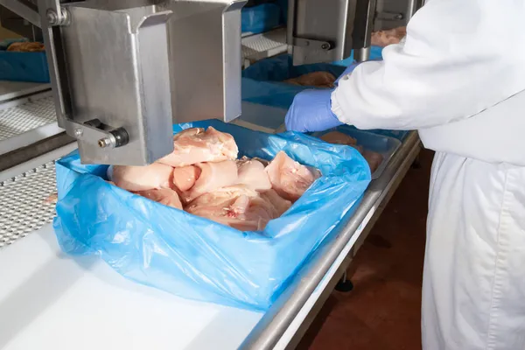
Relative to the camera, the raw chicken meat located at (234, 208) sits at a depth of one hundred twenty-seven centimetres.
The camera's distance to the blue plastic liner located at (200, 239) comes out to one hundred thirteen centimetres.
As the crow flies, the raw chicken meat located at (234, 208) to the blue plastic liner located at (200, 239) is sixteen centimetres.
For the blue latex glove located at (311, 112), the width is eleven centimetres.
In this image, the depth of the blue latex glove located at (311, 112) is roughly one hundred fifty-five centimetres.
